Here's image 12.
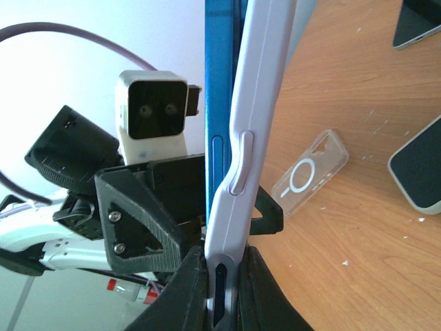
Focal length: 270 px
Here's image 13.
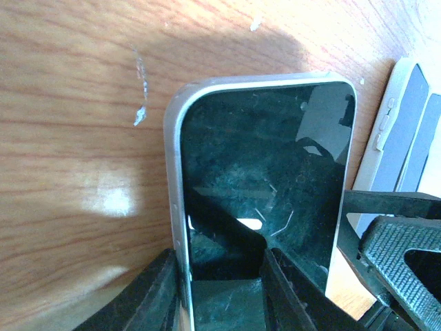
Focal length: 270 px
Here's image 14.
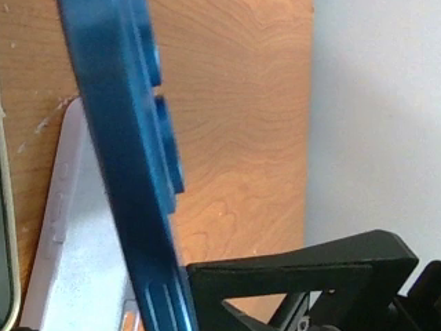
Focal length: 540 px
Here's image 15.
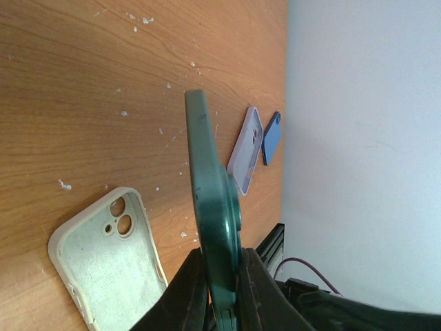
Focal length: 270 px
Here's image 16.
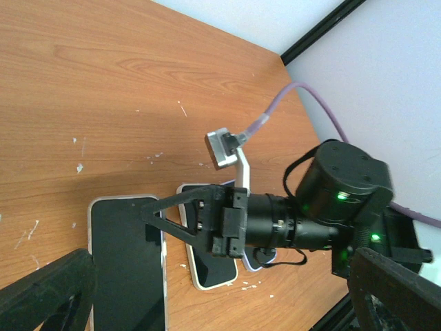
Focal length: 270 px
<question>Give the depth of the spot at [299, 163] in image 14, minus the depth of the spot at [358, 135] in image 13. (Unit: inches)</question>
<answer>19.1</answer>
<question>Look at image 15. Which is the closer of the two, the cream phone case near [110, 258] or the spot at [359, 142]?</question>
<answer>cream phone case near [110, 258]</answer>
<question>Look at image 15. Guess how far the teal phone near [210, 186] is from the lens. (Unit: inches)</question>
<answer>2.6</answer>
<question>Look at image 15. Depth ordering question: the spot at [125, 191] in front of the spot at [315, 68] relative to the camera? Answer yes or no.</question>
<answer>Yes</answer>
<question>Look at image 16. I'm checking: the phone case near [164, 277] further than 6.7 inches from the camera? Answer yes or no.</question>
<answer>Yes</answer>
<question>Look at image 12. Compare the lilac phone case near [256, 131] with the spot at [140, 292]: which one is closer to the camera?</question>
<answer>lilac phone case near [256, 131]</answer>
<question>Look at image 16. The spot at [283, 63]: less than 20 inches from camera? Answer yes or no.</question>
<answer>No</answer>
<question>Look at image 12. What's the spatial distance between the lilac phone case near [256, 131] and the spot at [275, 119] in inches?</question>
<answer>21.8</answer>
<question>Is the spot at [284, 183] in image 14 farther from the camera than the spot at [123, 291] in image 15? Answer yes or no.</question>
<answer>Yes</answer>
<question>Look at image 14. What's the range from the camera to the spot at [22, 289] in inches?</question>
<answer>7.9</answer>
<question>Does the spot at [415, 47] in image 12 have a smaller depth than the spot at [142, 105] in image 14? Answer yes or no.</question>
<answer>No</answer>
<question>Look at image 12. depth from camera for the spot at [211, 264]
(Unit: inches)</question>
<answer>3.0</answer>
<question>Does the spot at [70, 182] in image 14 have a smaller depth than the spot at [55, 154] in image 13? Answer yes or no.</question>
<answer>No</answer>
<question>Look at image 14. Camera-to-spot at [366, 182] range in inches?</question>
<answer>28.5</answer>
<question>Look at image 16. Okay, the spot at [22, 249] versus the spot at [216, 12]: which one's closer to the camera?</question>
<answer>spot at [22, 249]</answer>
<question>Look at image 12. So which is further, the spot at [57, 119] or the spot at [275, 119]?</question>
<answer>spot at [275, 119]</answer>
